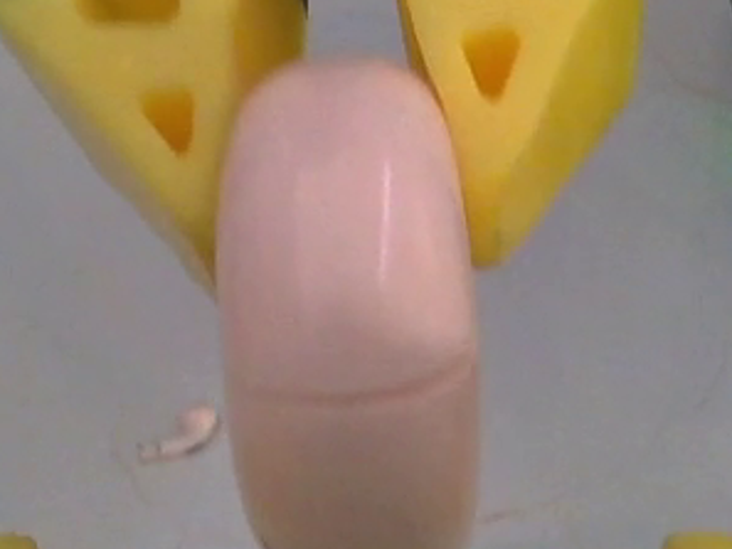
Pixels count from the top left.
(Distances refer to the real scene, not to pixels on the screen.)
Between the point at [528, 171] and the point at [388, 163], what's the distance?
0.021 m
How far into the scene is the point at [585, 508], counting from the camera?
0.334 m
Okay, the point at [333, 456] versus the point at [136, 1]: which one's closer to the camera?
the point at [333, 456]
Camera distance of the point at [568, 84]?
0.087 m
